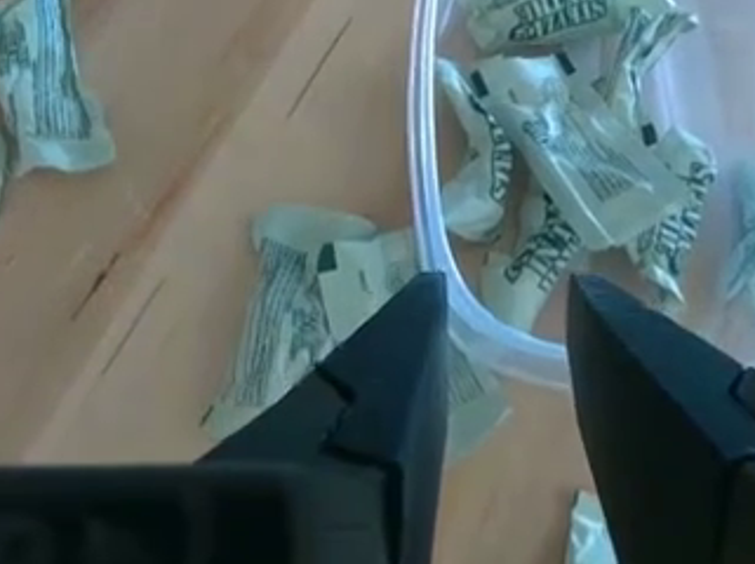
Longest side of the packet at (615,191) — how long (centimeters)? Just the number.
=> 6.1
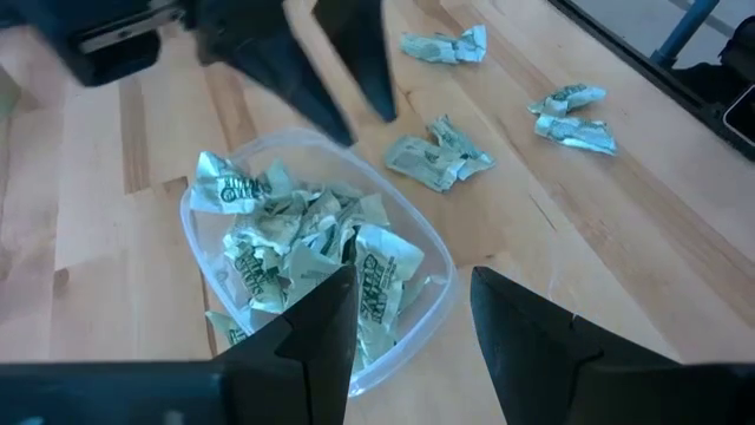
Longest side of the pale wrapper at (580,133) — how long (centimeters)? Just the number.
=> 5.1
